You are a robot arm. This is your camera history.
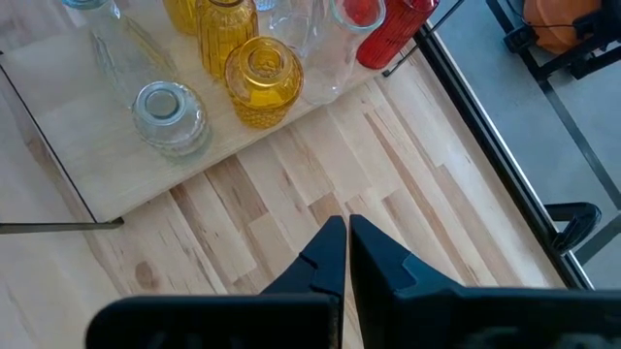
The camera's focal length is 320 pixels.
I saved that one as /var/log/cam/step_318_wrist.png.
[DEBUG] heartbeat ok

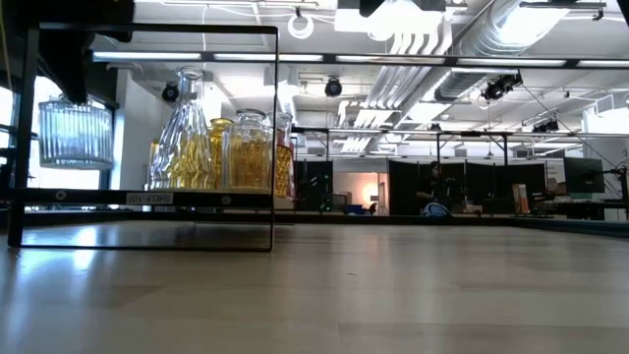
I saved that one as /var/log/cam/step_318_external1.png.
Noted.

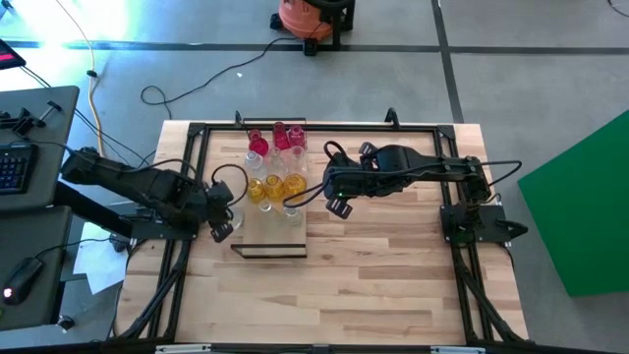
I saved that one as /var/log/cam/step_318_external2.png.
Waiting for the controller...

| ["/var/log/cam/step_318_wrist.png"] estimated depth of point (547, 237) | 456mm. |
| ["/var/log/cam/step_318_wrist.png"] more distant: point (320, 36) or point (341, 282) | Point (320, 36). |
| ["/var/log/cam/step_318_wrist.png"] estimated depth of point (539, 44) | 1596mm. |
